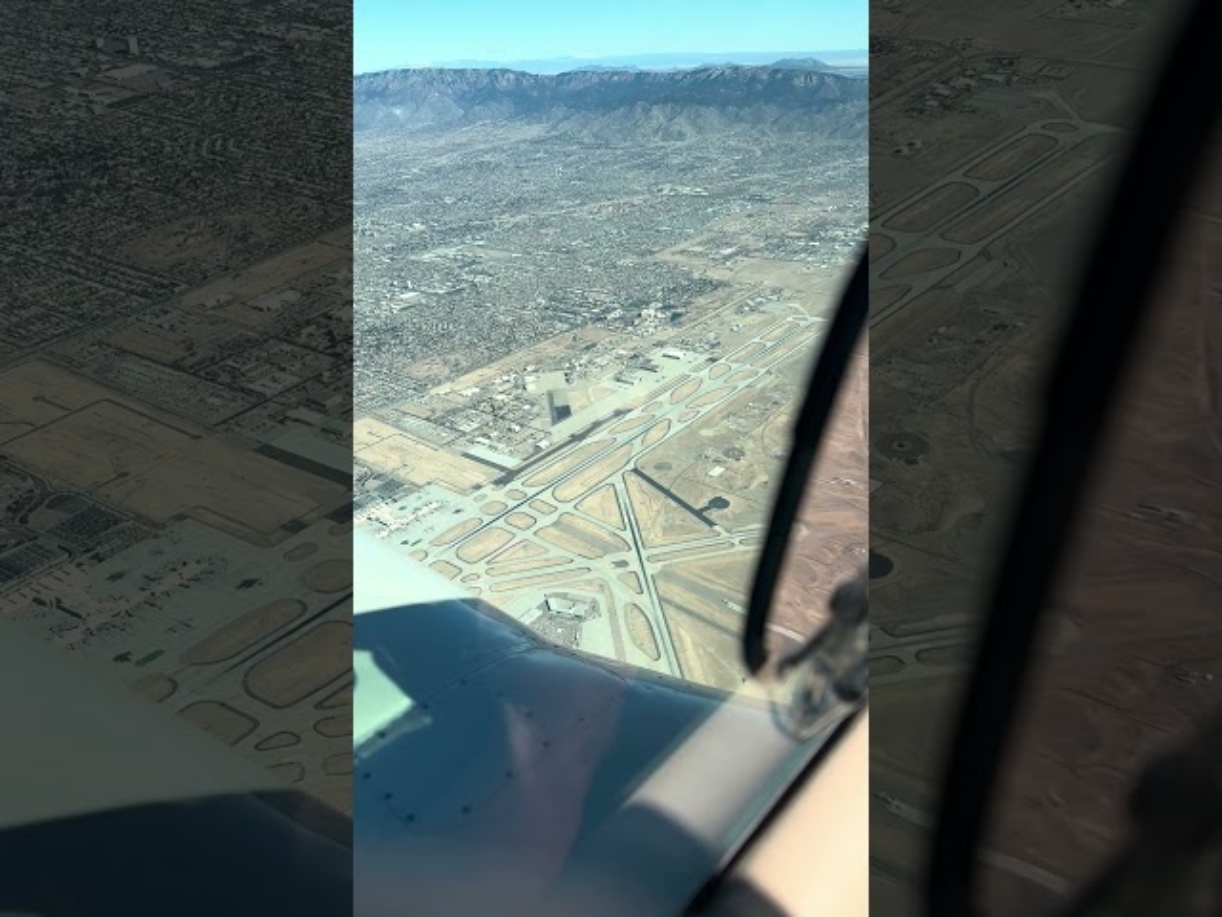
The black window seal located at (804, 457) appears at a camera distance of 119.3 cm.
